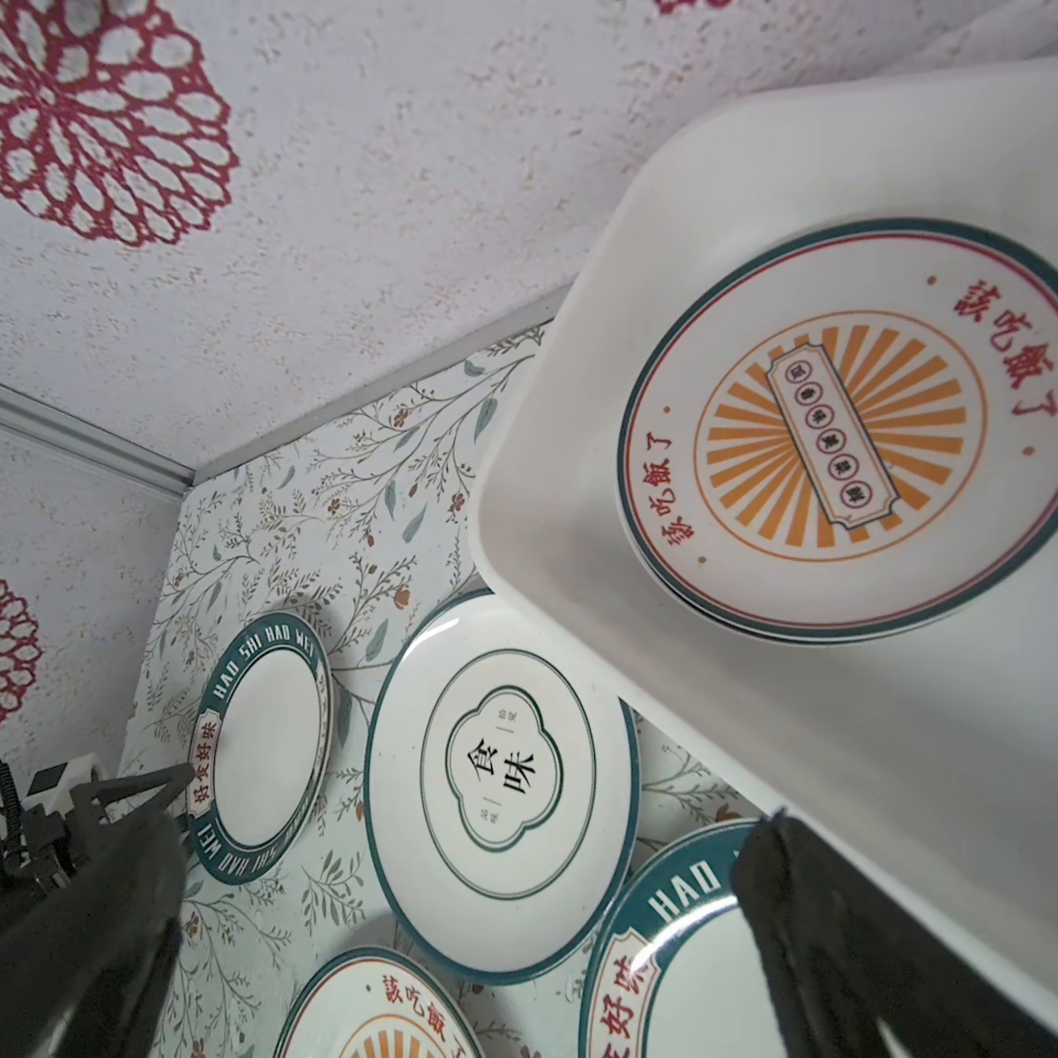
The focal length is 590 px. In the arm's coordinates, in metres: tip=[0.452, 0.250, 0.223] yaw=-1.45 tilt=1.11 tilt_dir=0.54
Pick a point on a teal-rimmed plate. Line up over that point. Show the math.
Teal-rimmed plate: at (266, 718)
Spot straight below the gripper: (803, 860)
Offset right in the picture ≈ -0.377 m
Offset up in the picture ≈ 0.092 m
Picture right, in the arm's axes = (cos(yaw), sin(yaw)) = (cos(-1.45), sin(-1.45)) = (0.121, -0.993)
Picture up, in the arm's axes = (-sin(yaw), cos(yaw)) = (0.993, 0.121)
Move = offset right × picture right + offset up × picture up = -0.377 × (0.121, -0.993) + 0.092 × (0.993, 0.121) = (0.046, 0.385) m
New position = tip + move = (0.452, 0.250) + (0.046, 0.385) = (0.498, 0.635) m
Length of the move = √(0.046² + 0.385²) = 0.388 m
Lined up already (within 0.02 m)? 0.388 ≥ 0.02, so no
